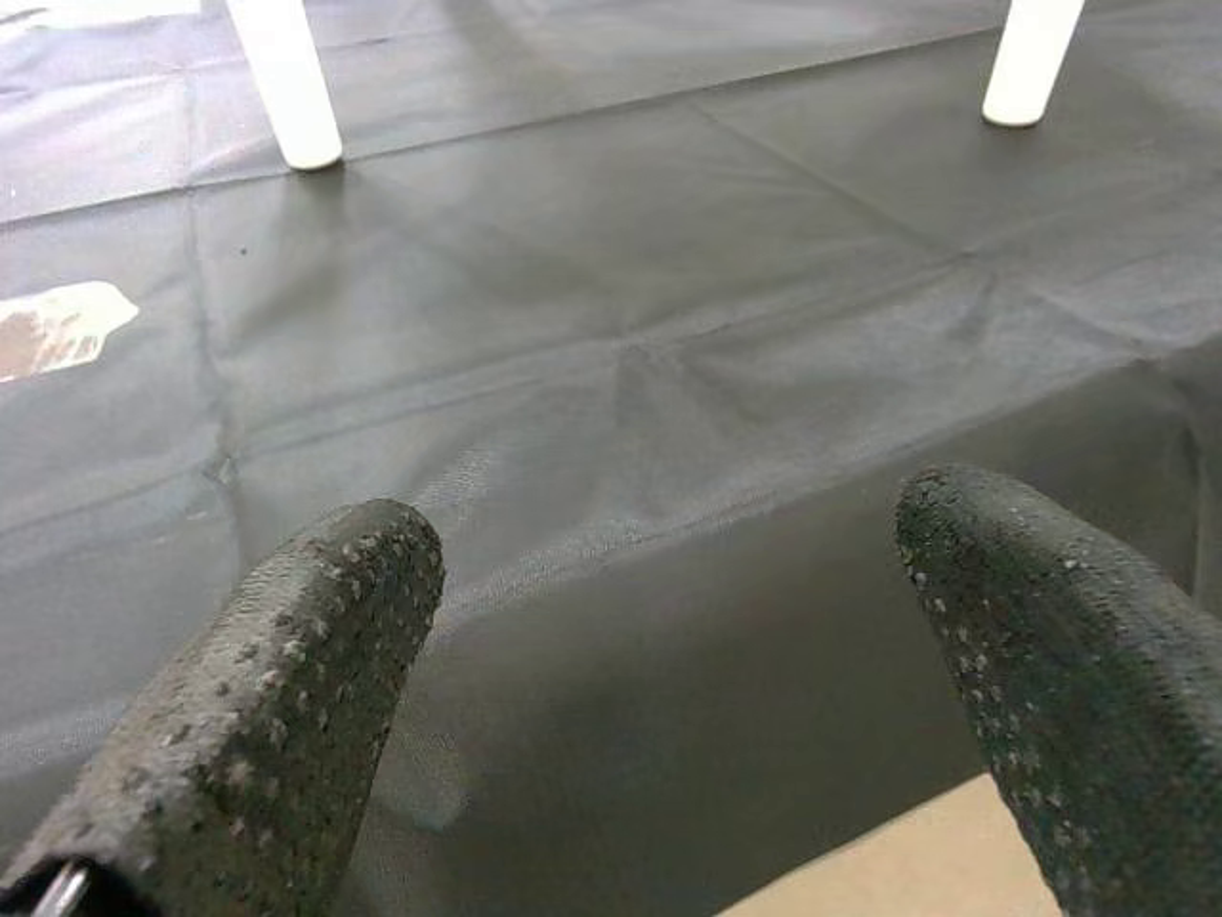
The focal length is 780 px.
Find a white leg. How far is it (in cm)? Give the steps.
Location: (1041, 27)
Edge pixels: (998, 48), (1058, 68)
Apparent size = sqrt((1058 - 998)**2 + (68 - 48)**2) = 63 px
Physical size ~ 2.8 cm
Depth = focal length * physical size / apparent size = 780 * 2.8 / 63 = 34.7 cm
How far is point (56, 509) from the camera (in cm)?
20.0
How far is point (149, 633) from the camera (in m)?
0.172
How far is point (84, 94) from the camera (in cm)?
44.0
